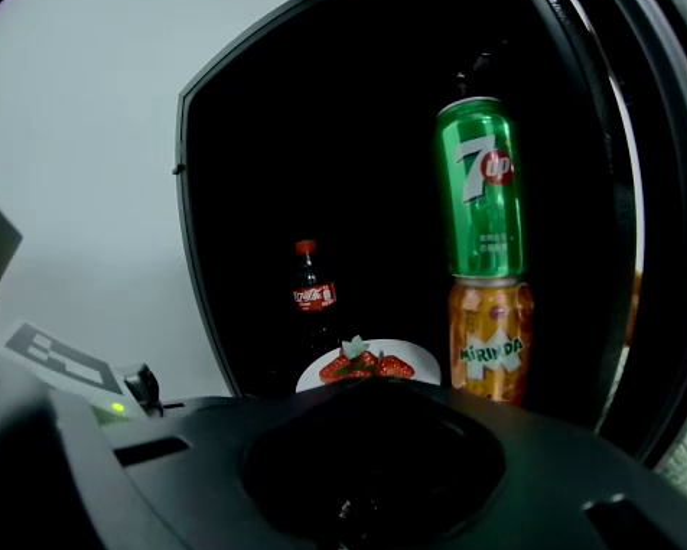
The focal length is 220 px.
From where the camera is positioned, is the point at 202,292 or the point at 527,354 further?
the point at 202,292

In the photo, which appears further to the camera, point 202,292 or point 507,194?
point 202,292

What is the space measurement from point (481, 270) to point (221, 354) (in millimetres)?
247

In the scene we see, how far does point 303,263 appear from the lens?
26.8 centimetres

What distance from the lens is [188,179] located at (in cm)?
18.4

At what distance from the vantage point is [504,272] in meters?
0.09

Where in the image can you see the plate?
(426,358)

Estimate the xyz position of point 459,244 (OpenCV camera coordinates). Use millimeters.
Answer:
(64, -17, 109)

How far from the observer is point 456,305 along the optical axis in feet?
0.39

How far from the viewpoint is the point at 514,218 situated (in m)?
0.09

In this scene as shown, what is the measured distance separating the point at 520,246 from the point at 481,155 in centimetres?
5.2

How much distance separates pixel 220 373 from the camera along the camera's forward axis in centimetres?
22.4

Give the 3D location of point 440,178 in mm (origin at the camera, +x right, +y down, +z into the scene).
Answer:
(56, -58, 113)

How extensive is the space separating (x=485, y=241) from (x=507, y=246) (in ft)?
0.04

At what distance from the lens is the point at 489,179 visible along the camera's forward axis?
0.289ft

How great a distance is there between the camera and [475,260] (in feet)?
0.34

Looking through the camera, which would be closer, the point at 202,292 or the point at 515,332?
the point at 515,332
